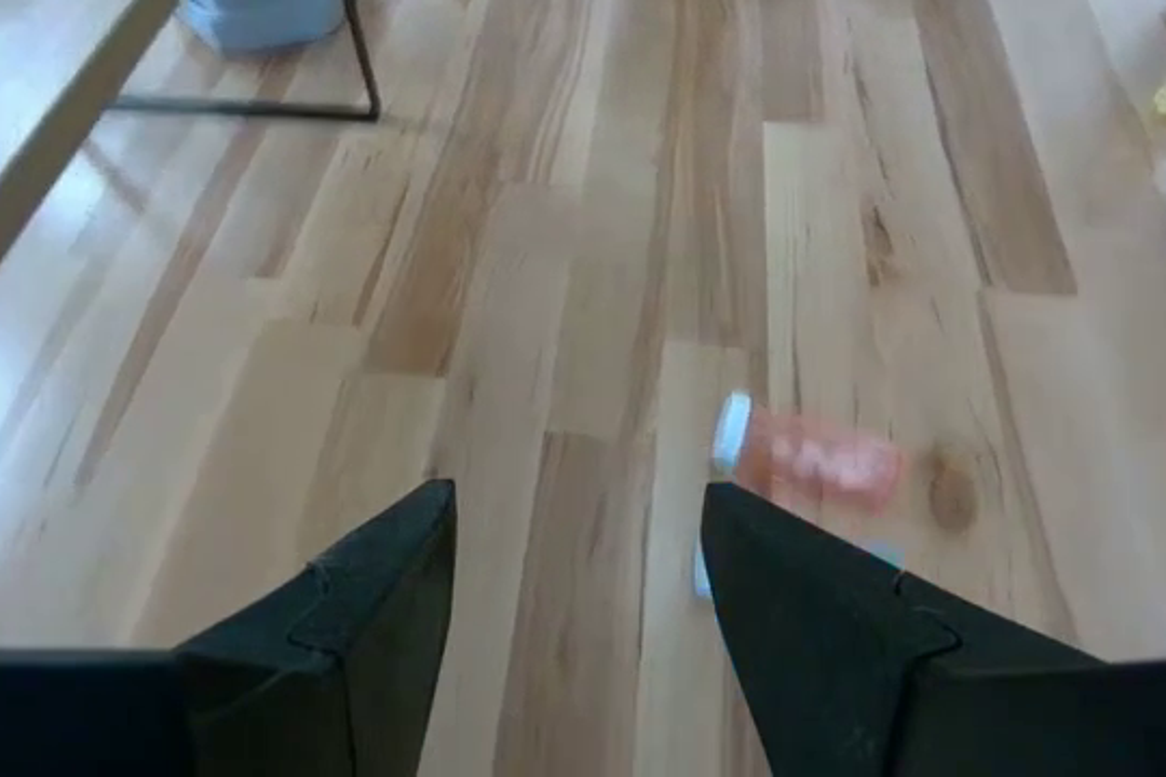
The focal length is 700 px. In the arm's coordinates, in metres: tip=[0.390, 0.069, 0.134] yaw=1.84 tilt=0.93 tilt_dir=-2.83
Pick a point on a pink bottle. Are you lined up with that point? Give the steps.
Pink bottle: at (817, 462)
Where the gripper would land if lowered straight down: (592, 690)
Offset right in the image ≈ 0.087 m
Offset up in the image ≈ 0.076 m
Image right, in the arm's axes = (cos(yaw), sin(yaw)) = (cos(1.84), sin(1.84)) = (-0.266, 0.964)
Image up, in the arm's axes = (-sin(yaw), cos(yaw)) = (-0.964, -0.266)
Move = offset right × image right + offset up × image up = 0.087 × (-0.266, 0.964) + 0.076 × (-0.964, -0.266) = (-0.096, 0.064) m
Goal = tip + move = (0.390, 0.069) + (-0.096, 0.064) = (0.294, 0.133) m
Length of the move = √((-0.096)² + 0.064²) = 0.115 m
Lined up (within 0.02 m)? 0.115 ≥ 0.02, so no
